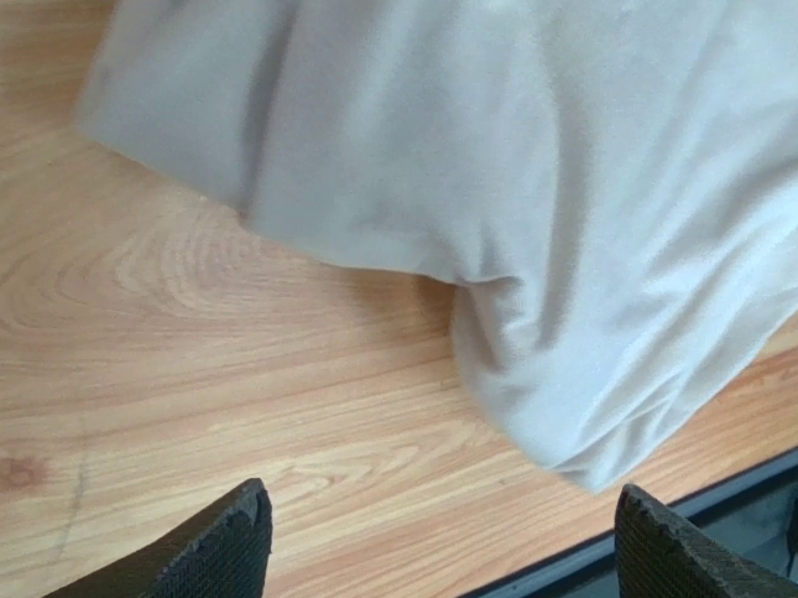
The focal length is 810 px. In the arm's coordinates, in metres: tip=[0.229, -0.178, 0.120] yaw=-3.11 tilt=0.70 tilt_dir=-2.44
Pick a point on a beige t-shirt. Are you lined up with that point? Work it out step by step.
Beige t-shirt: pixel (523, 120)
Spot straight below the gripper: (227, 313)
Gap right in the image ≈ 0.064 m
Gap up in the image ≈ 0.056 m
Image right, in the arm's axes = (cos(yaw), sin(yaw)) = (cos(-3.11), sin(-3.11)) = (-1.000, -0.032)
Image up, in the arm's axes = (-sin(yaw), cos(yaw)) = (0.032, -1.000)
Move = gap right × image right + gap up × image up = 0.064 × (-1.000, -0.032) + 0.056 × (0.032, -1.000) = (-0.062, -0.058) m
Target = tip + move = (0.229, -0.178) + (-0.062, -0.058) = (0.167, -0.236) m
Distance to move = √((-0.062)² + (-0.058)²) = 0.085 m
Lined up (within 0.02 m)? 0.085 ≥ 0.02, so no
